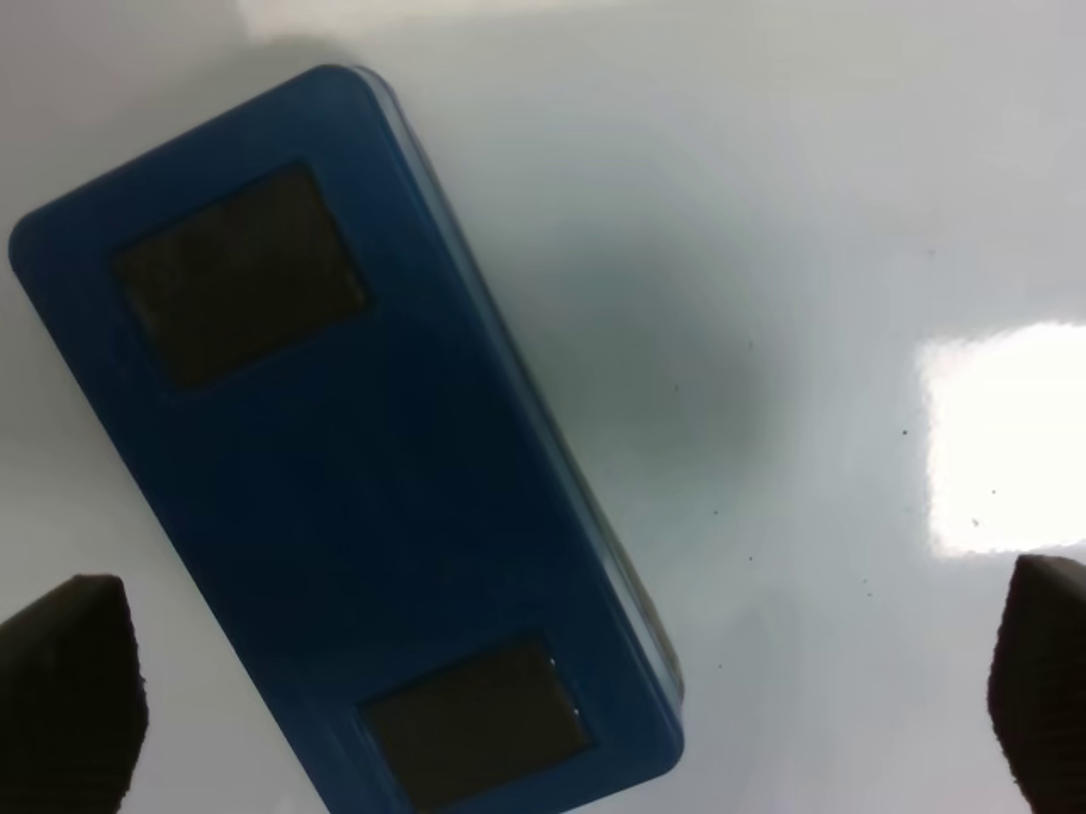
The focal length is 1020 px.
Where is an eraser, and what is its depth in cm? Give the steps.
Pixel: (350, 440)
Endpoints: (190, 572), (538, 396)
Span in pixels = √((538 − 190)² + (572 − 396)²) = 390 px
True span ≈ 5.7 cm
Distance = focal length × true span ÷ span in pixels = 1020 × 5.7 ÷ 390 = 14.9 cm
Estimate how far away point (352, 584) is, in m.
0.149
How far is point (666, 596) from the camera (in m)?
0.170
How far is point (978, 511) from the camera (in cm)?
16.4
